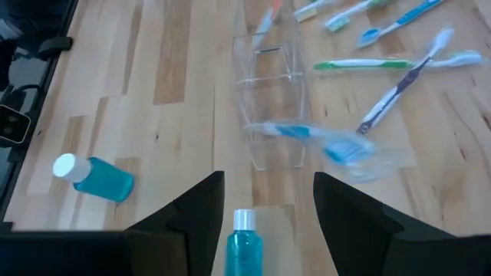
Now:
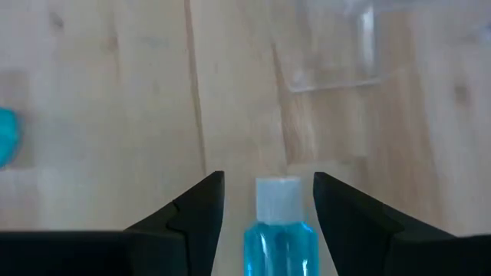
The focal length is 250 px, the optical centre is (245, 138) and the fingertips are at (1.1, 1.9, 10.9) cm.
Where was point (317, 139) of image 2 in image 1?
[269, 194]
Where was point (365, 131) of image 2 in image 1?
[293, 191]
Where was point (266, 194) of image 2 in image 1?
[237, 215]
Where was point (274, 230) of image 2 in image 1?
[240, 233]
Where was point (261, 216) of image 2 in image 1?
[235, 227]
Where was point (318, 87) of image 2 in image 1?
[270, 168]
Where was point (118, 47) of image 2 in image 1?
[180, 148]
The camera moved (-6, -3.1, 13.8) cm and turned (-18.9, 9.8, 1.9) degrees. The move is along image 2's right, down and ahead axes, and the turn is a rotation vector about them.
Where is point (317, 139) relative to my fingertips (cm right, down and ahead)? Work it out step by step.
Same point in image 1: (269, 194)
Lens distortion: small
Corrected for the turn = (269, 194) rotated by (18.9, -9.8, -1.9) degrees = (226, 110)
Shift in x = 226 - 317 = -91 px
Pixels from centre = 226 - 245 = -19 px
Depth = (focal length * move right - pixels from centre * move ahead) / shift = (250 * (-6) - (-19) * 13.8) / (-91) = (-1500 - (-262.2)) / (-91) = -1237.8 / (-91) = 13.6 cm
Right of the camera = (x - centre x) * depth / focal length = (317 - 245) * 13.6 / 250 = 3.9 cm
Down from the camera = (y - centre y) * depth / focal length = (139 - 138) * 13.6 / 250 = 0.1 cm
From the fingertips = (right, down, depth) - fingertips = (3.9, 0.1, 13.6) - (1.1, 1.9, 10.9) = (2.8, -1.8, 2.7) cm
Would closing now pinch that exact spot? no
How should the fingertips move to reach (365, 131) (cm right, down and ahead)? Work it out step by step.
Same point in image 1: (293, 191)
Lens distortion: small
Corrected for the turn = (293, 191) rotated by (18.9, -9.8, -1.9) degrees = (249, 106)
Shift in x = 249 - 365 = -116 px
Pixels from centre = 249 - 245 = 4 px
Depth = (focal length * move right - pixels from centre * move ahead) / shift = (250 * (-6) - 4 * 13.8) / (-116) = (-1500 - 55.2) / (-116) = -1555.2 / (-116) = 13.4 cm
Right of the camera = (x - centre x) * depth / focal length = (365 - 245) * 13.4 / 250 = 6.4 cm
Down from the camera = (y - centre y) * depth / focal length = (131 - 138) * 13.4 / 250 = -0.4 cm
From the fingertips = (right, down, depth) - fingertips = (6.4, -0.4, 13.4) - (1.1, 1.9, 10.9) = (5.3, -2.3, 2.5) cm
Would closing now pinch that exact spot? no
